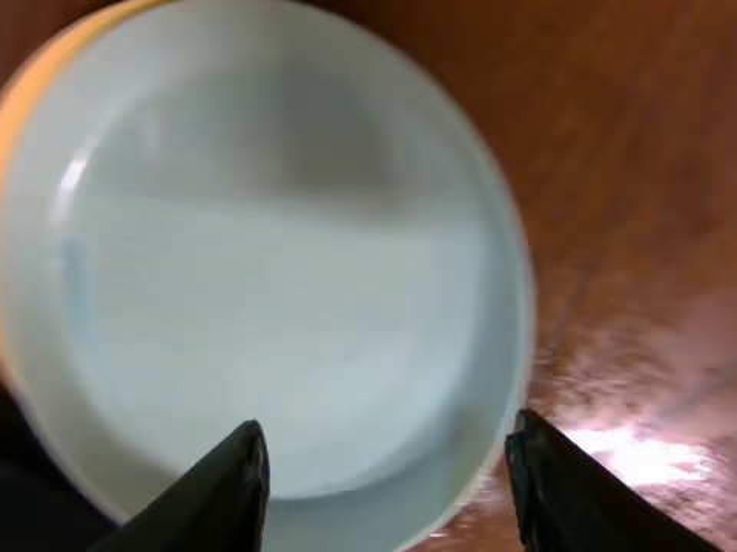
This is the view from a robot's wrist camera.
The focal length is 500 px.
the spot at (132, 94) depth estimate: 173 mm
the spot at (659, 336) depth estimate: 170 mm
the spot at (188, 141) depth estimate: 179 mm
